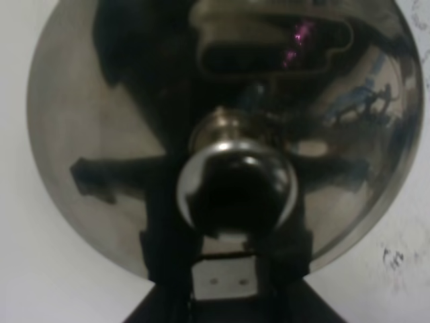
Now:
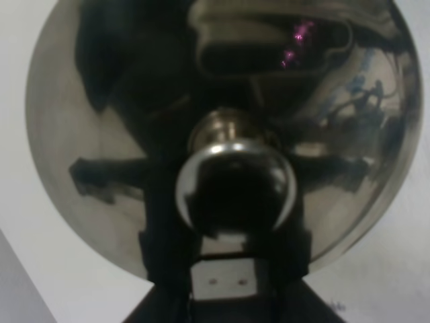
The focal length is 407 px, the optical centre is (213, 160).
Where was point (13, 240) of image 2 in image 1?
out of view
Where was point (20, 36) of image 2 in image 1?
out of view
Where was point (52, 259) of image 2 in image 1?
out of view
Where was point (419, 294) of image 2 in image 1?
[368, 269]
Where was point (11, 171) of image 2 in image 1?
out of view
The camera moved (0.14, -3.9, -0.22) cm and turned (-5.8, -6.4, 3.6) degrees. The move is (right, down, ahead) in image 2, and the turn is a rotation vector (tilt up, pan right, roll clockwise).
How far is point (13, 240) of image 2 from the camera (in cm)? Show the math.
Match in image 1: out of view, so can't triangulate
Estimated depth ≈ 35.6 cm
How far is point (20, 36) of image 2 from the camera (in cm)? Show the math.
Match in image 1: out of view, so can't triangulate
Estimated depth ≈ 25.5 cm
